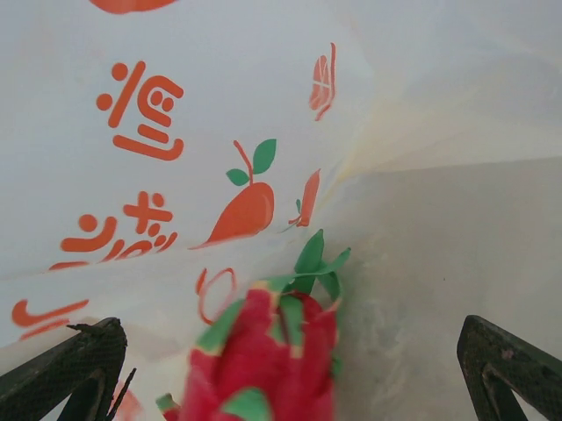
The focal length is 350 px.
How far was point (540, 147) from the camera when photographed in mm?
244

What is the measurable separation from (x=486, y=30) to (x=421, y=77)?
0.230 ft

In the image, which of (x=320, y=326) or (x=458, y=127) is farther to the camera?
(x=458, y=127)

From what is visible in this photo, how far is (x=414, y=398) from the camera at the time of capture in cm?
21.4

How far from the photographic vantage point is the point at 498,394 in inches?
3.17

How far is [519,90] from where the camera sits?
0.898 feet

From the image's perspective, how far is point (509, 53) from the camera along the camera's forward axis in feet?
0.97

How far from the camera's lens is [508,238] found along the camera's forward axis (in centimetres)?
22.7

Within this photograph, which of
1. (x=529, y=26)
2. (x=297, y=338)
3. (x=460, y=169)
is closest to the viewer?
(x=297, y=338)

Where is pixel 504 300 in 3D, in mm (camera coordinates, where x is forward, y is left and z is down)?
(212, -137, 56)

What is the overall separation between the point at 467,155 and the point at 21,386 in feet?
0.97

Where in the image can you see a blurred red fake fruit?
(263,360)

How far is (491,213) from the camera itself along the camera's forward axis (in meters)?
0.24

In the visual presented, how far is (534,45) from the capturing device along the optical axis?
0.29 meters

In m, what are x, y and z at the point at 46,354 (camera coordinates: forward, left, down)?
(0.072, 0.050, 0.030)

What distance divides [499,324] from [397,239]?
0.09 metres

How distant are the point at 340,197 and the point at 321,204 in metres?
0.02

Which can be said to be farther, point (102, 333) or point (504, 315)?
point (504, 315)
